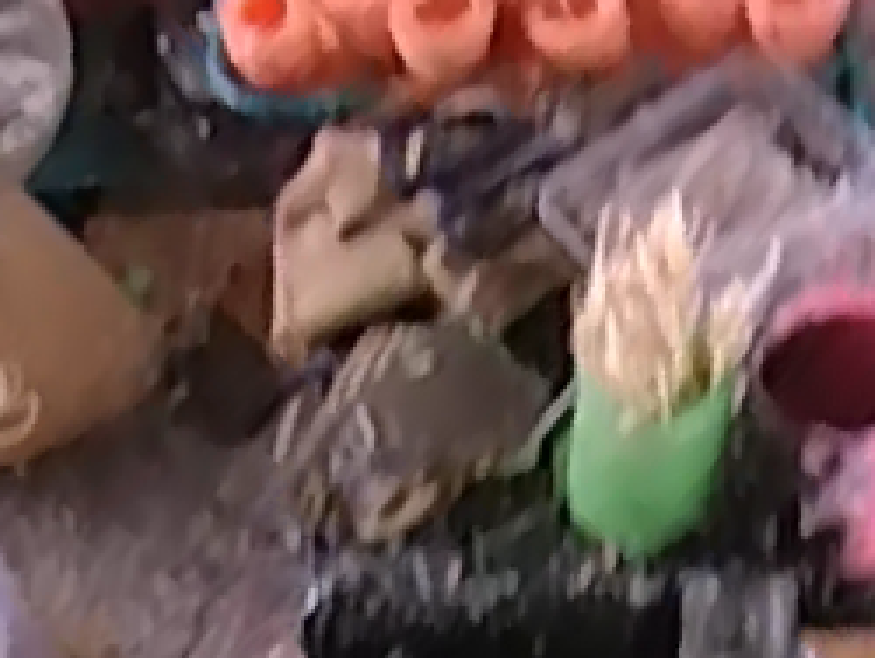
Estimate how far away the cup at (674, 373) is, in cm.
83.4
